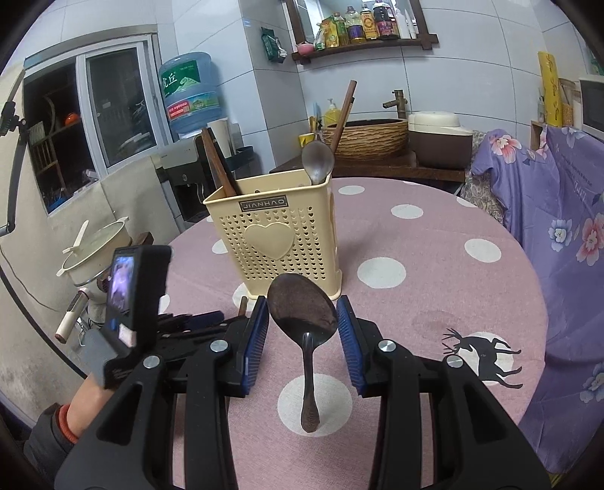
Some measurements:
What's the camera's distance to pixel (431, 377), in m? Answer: The depth is 0.063 m.
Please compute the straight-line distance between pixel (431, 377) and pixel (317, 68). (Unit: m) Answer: I get 1.383 m.
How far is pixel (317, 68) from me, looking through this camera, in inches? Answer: It's 39.7 in away.
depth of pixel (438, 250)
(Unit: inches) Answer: It's 12.9 in away.
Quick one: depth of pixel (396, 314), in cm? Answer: 25.0 cm from the camera.
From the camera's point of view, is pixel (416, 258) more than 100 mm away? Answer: yep
